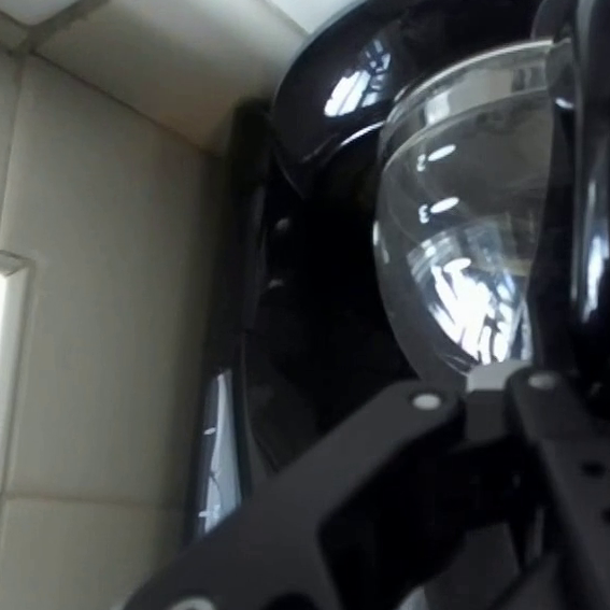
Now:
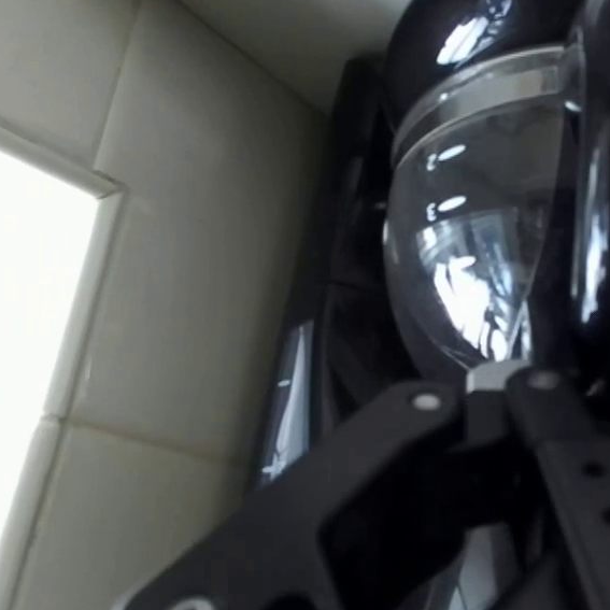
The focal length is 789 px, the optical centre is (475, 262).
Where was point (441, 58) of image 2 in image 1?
[329, 110]
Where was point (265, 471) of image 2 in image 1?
[201, 516]
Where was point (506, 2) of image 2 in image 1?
[385, 57]
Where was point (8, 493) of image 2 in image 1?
out of view
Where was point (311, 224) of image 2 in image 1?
[218, 274]
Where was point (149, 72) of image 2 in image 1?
[40, 143]
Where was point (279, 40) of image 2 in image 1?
[165, 94]
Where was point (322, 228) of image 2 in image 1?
[229, 278]
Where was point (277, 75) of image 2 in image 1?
[166, 125]
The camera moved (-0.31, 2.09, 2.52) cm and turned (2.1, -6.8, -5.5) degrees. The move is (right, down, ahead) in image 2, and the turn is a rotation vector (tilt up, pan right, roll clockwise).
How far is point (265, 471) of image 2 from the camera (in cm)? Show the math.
Match in image 1: (201, 516)
Lens distortion: small
Without the rotation = (201, 516) rotated by (-2.1, 6.8, 5.5) degrees = (276, 516)
Shift in y = 516 - 471 = 45 px
Pixels from centre = 516 - 262 = 254 px
Depth = (focal length · move down - pixels from centre · move ahead) / shift = (789 · 2.09 - 254 · 2.52) / 45 = (1649.01 - 640.08) / 45 = 1008.93 / 45 = 22.4 cm
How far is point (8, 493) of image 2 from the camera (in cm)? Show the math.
Match in image 1: out of view, so can't triangulate
Estimated depth ≈ 20.5 cm
